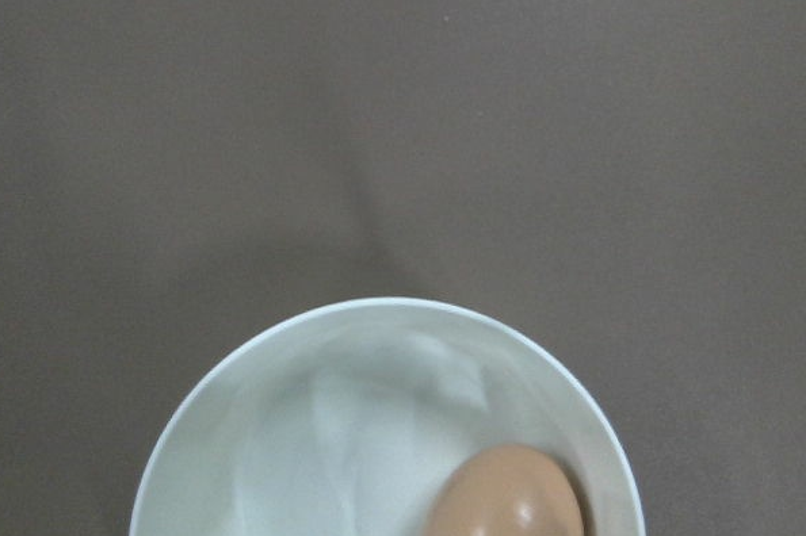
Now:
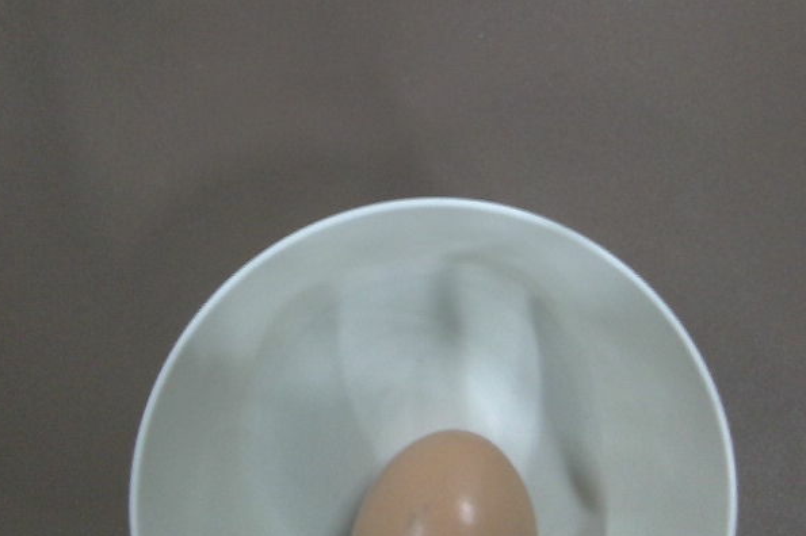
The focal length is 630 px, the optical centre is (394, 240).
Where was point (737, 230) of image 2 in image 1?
[702, 283]
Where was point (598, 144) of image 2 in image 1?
[580, 206]
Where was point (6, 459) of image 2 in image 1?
[54, 483]
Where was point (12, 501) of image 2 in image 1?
[59, 521]
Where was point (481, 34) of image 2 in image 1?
[479, 110]
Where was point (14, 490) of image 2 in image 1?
[61, 511]
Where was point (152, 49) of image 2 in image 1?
[192, 120]
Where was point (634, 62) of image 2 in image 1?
[612, 136]
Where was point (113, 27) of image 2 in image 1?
[158, 101]
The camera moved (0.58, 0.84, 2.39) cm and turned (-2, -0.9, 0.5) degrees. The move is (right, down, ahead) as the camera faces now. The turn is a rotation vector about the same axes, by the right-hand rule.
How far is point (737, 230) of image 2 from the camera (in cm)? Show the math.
Match in image 1: (702, 283)
Lens distortion: small
Corrected for the turn = (702, 283) rotated by (2, 0.9, -0.5) degrees = (714, 258)
Shift in y = 258 - 230 = 28 px
Pixels from centre = 258 - 240 = 18 px
Depth = (focal length * move down - pixels from centre * move ahead) / shift = (630 * 0.84 - 18 * 2.39) / 28 = (529.2 - 43.02) / 28 = 486.18 / 28 = 17.4 cm
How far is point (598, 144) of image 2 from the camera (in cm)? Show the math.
Match in image 1: (580, 206)
Lens distortion: small
Corrected for the turn = (580, 206) rotated by (2, 0.9, -0.5) degrees = (591, 182)
Shift in y = 182 - 144 = 38 px
Pixels from centre = 182 - 240 = -58 px
Depth = (focal length * move down - pixels from centre * move ahead) / shift = (630 * 0.84 - (-58) * 2.39) / 38 = (529.2 - (-138.62)) / 38 = 667.82 / 38 = 17.6 cm
